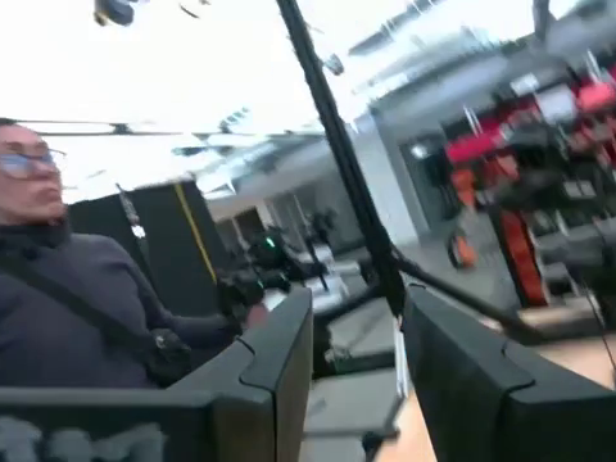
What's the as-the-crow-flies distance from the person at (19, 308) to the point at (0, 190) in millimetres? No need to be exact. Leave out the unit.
229
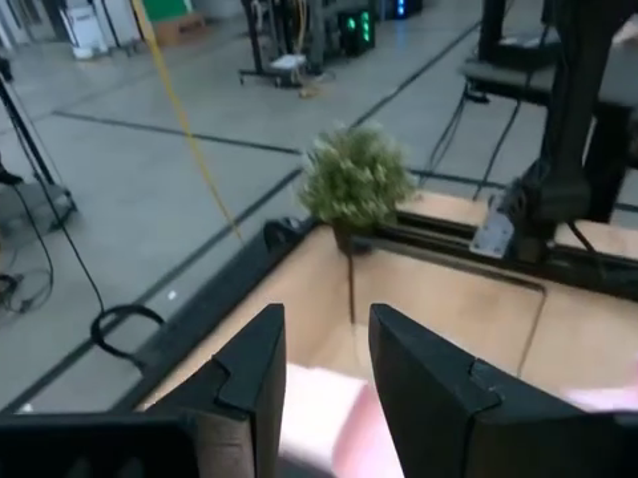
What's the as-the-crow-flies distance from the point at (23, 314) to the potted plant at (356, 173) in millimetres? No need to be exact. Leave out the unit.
2092
